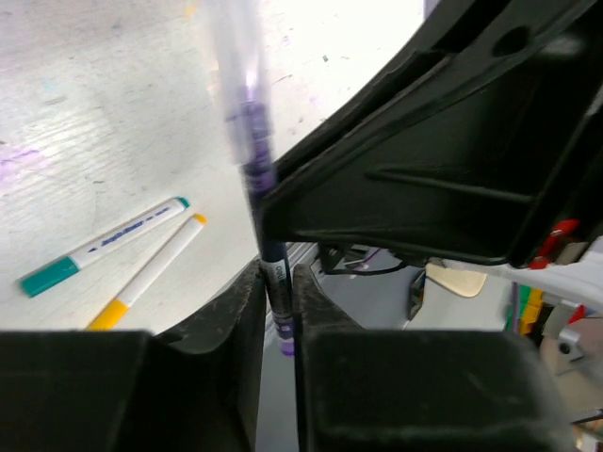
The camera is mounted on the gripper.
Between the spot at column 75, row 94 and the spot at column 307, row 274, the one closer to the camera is the spot at column 307, row 274.
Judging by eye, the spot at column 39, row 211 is 0.219 m from the camera.
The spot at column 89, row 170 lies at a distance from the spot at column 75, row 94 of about 0.046 m.
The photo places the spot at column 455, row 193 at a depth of 0.111 m.
